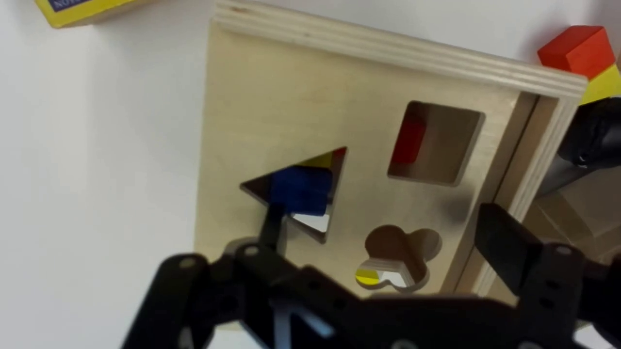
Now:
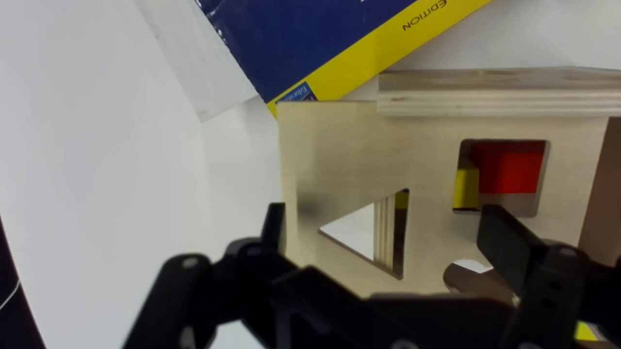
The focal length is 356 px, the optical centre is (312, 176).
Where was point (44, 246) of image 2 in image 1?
out of view
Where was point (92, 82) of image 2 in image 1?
out of view
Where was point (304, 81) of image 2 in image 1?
out of view
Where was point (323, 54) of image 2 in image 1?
out of view
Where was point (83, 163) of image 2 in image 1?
out of view
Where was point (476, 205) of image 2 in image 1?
moved
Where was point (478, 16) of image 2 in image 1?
out of view
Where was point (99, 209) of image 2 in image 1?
out of view
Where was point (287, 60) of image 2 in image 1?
out of view
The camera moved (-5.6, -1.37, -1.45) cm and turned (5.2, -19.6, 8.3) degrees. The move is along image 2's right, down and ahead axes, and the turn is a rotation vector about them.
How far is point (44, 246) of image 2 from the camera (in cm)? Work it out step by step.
Match in image 1: out of view, so can't triangulate
Depth: about 37.1 cm
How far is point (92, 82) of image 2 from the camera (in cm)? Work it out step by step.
Match in image 1: out of view, so can't triangulate
Depth: about 30.6 cm
